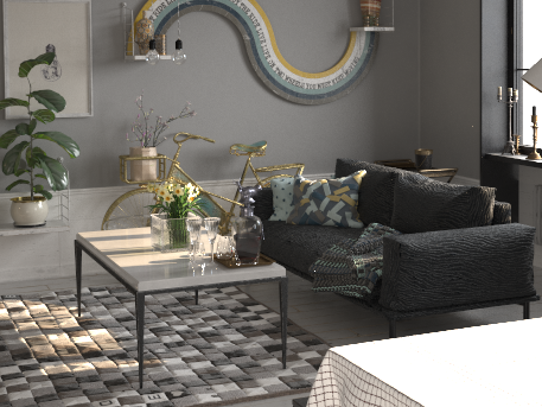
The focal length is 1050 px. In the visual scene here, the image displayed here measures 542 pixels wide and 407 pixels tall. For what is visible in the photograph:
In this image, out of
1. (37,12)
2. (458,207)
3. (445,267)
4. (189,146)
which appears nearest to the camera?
(445,267)

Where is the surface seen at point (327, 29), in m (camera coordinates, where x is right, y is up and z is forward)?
(0.43, 1.33, 7.92)

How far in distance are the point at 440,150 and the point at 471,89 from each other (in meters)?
0.66

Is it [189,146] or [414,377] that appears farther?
[189,146]

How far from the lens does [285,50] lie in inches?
308

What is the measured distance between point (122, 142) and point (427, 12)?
2.56 meters

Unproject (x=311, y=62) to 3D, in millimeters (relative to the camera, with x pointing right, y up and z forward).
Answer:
(304, 1070, 7902)

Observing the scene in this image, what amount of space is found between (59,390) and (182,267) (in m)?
0.77

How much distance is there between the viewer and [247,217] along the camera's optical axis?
5.11 meters

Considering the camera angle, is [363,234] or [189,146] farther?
[189,146]

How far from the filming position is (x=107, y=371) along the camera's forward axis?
516cm

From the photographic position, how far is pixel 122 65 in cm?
740

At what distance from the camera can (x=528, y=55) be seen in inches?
294

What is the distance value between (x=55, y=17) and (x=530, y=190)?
139 inches

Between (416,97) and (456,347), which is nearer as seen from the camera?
(456,347)

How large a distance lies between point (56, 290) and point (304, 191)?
1.72 m

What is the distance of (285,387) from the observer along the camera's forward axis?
4.86 meters

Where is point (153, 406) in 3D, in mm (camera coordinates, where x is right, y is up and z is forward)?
(-496, -860, 4661)

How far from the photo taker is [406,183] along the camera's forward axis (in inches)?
249

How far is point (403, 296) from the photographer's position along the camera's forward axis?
534 centimetres

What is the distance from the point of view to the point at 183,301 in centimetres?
653

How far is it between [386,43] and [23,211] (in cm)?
302

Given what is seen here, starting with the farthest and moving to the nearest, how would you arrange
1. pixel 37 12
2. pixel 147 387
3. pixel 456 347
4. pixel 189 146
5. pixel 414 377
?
pixel 189 146 > pixel 37 12 > pixel 147 387 > pixel 456 347 > pixel 414 377
